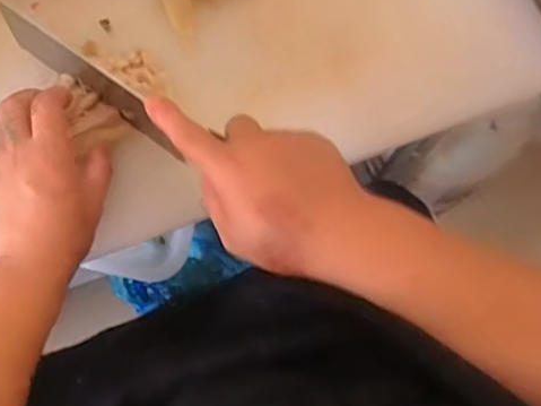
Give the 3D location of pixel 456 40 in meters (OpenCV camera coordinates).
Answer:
(0.146, -0.132, 0.581)

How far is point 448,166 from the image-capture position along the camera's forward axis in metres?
1.057

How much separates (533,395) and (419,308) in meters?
0.073

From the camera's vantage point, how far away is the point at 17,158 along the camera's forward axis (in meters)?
0.461

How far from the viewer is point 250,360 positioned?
55.6 centimetres

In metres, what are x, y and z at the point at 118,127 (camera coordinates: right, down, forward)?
(-0.130, -0.063, 0.541)

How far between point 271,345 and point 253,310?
0.141 ft

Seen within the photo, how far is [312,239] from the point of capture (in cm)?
40.8

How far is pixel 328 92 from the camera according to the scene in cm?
57.0

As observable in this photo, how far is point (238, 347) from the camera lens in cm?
56.7

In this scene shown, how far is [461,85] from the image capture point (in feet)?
1.895

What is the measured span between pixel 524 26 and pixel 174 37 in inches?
11.56

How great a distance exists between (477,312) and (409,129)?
218mm

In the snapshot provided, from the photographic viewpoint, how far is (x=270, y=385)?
1.736ft

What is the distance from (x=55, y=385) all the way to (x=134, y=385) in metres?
0.067

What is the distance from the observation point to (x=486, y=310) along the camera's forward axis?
0.388 meters

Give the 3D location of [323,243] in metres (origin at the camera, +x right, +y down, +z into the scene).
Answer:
(0.029, 0.025, 0.408)
